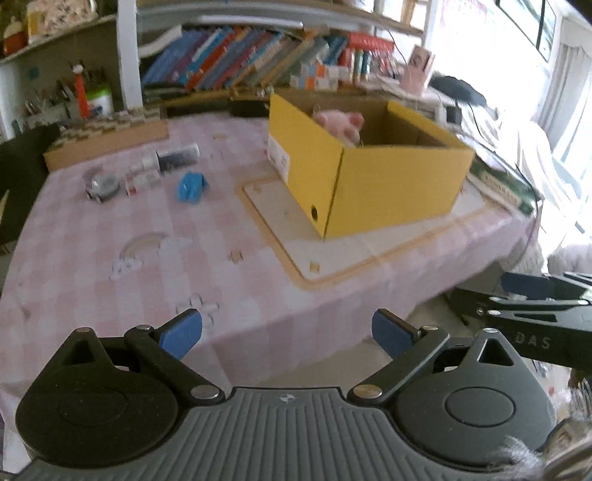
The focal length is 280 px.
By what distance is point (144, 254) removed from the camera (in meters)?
0.279

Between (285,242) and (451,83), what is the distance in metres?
1.420

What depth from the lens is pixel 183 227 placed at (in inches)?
12.42

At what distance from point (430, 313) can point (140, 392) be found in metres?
1.289

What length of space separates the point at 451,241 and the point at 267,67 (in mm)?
680

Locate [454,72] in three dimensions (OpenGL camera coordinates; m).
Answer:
(0.986, 1.015, -1.154)

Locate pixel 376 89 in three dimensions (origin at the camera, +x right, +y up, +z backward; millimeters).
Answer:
(272, 469, -704)

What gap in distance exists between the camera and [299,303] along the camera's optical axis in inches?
10.05

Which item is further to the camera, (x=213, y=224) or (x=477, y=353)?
(x=213, y=224)

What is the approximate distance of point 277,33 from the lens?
61.4 cm

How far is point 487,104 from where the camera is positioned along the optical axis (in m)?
1.252

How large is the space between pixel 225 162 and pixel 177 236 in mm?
184

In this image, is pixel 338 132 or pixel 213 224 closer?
pixel 213 224

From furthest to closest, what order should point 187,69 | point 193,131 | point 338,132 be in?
point 187,69 > point 193,131 > point 338,132

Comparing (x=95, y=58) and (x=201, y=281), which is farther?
(x=95, y=58)

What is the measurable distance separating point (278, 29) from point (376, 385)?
0.847 meters

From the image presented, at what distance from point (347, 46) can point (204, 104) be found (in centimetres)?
51.3

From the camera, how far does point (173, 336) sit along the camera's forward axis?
10.4 cm

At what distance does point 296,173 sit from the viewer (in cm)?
34.9

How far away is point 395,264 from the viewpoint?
0.988 feet

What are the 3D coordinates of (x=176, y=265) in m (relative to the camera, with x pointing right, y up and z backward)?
(-0.114, -0.020, -0.274)

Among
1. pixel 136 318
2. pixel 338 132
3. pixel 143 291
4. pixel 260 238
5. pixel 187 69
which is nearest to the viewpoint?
pixel 136 318

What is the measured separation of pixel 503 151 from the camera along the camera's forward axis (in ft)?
4.303
